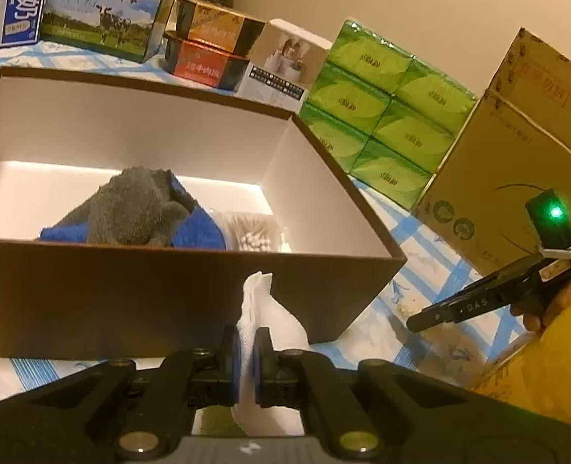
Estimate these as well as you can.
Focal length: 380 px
[request] Compute the depth of the brown box @ (x=139, y=297) in camera coordinates.
[reply] The picture puts the brown box @ (x=139, y=297) at a depth of 200 millimetres.
[request] Estimate depth: the cardboard carton @ (x=551, y=161).
[reply] From the lens, the cardboard carton @ (x=551, y=161) is about 477 millimetres away.
[request] What's the range from the camera to point (x=506, y=382)?
[reply] Point (x=506, y=382) appears at a camera distance of 209 millimetres.
